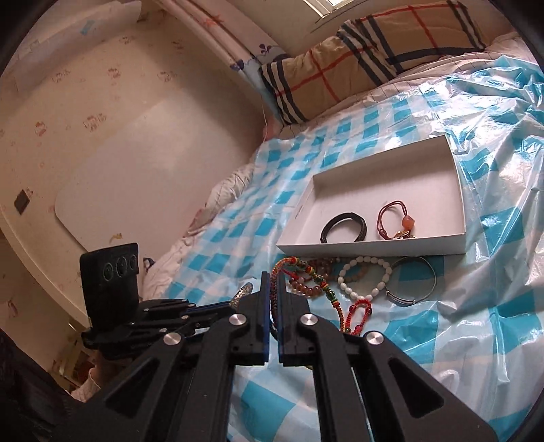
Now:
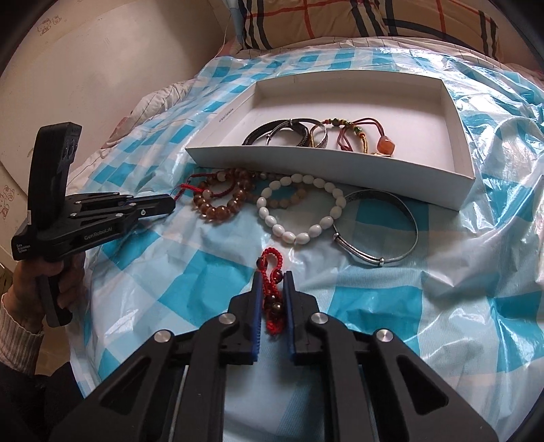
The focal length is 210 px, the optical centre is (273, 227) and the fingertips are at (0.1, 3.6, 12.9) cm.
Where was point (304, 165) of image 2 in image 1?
[363, 251]
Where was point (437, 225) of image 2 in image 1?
[449, 269]
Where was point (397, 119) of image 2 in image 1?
[419, 187]
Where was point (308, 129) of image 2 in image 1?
[364, 220]
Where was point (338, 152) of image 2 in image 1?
[381, 241]
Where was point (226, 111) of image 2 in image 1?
[298, 208]
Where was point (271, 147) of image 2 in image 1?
[340, 243]
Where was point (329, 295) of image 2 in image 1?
[385, 326]
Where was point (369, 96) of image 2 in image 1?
[399, 170]
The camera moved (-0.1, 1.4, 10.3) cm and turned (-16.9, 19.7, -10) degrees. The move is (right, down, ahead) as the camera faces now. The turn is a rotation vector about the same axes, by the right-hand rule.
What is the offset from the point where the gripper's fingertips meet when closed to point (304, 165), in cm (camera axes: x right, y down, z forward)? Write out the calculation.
Same point in image 1: (363, 251)
Lens distortion: too large to triangulate
Depth ~ 16.2 cm
Right of the camera ~ 2.5 cm
Down from the camera ~ -5.0 cm
From the fingertips = (right, down, depth) - fingertips = (2.5, -5.0, 16.2) - (0.1, 3.6, 12.9) = (2.4, -8.6, 3.3) cm
Between the fingers? no
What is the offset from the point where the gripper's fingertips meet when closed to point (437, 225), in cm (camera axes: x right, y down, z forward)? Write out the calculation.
Same point in image 1: (449, 269)
Lens distortion: too large to triangulate
Depth ~ 11.0 cm
Right of the camera ~ 11.1 cm
Down from the camera ~ -0.1 cm
From the fingertips = (right, down, depth) - fingertips = (11.1, -0.1, 11.0) - (0.1, 3.6, 12.9) = (11.0, -3.7, -1.9) cm
Between the fingers? no
